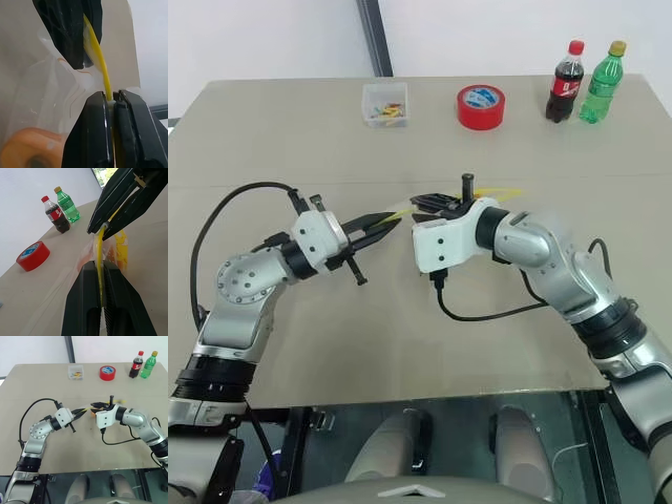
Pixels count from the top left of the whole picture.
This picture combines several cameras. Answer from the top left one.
- How far does the camera sit from the spot at (67, 1) in metres? Digits only.
= 0.092
- Estimate the camera's range to the spot at (124, 127). In metres, please. Digits only.
= 0.067
- distance the spot at (104, 113) and the spot at (92, 114)
In metres, please. Digits only.
= 0.004
- depth of the spot at (104, 113)
In metres, please. Digits only.
= 0.070
- How far from the camera would you say the spot at (51, 0) is in metres? Digits only.
= 0.091
